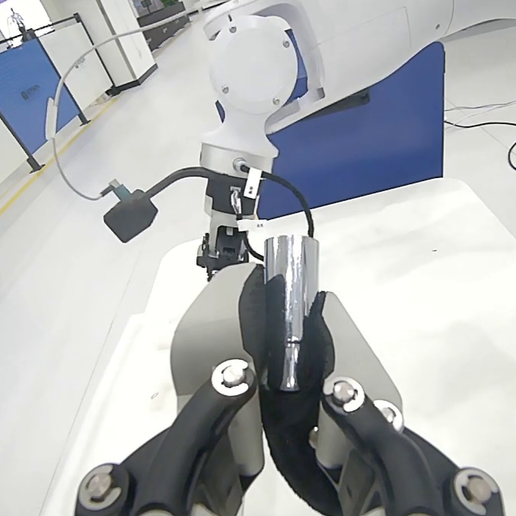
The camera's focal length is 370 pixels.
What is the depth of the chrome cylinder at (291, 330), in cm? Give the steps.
Real size ~ 5.4 cm
Edges: (291, 234), (291, 390)
Size in the image = 390 - 234 = 156 px
Distance from the camera = focal length * real size / size in the image = 370 * 5.4 / 156 = 12.8 cm
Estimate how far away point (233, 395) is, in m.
0.088
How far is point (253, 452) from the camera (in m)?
0.095
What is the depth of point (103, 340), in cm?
155.9
